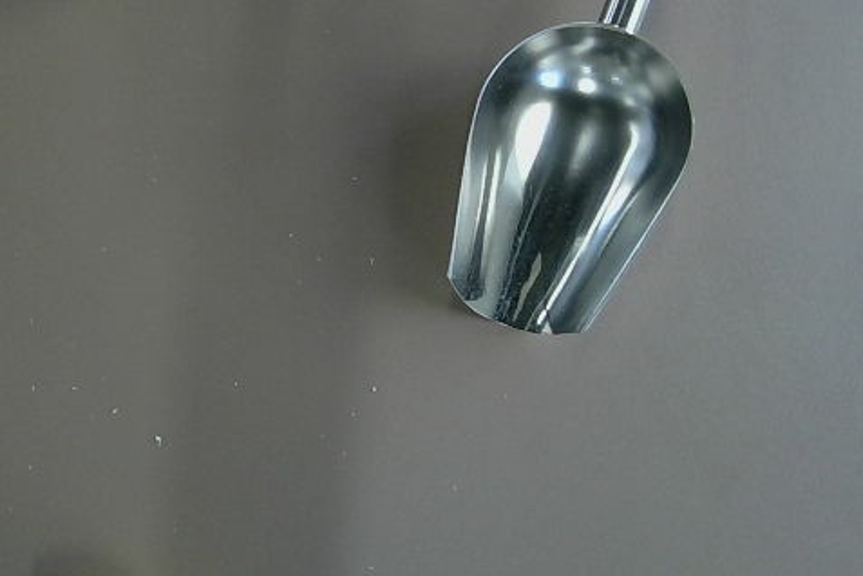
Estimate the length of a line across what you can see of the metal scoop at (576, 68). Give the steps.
True size ~ 8.0 cm
Edges: (510, 52), (684, 96)
Size in pixels = sqrt((684 - 510)**2 + (96 - 52)**2) = 179 px
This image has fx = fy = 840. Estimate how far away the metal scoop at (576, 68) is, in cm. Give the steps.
Depth = focal length * true size / size in pixels = 840 * 8.0 / 179 = 37.5 cm
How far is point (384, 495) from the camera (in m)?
0.417
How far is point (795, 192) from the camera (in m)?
0.411
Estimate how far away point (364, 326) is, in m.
0.424
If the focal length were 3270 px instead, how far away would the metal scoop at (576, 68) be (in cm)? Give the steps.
Depth = focal length * true size / size in pixels = 3270 * 8.0 / 179 = 146.1 cm
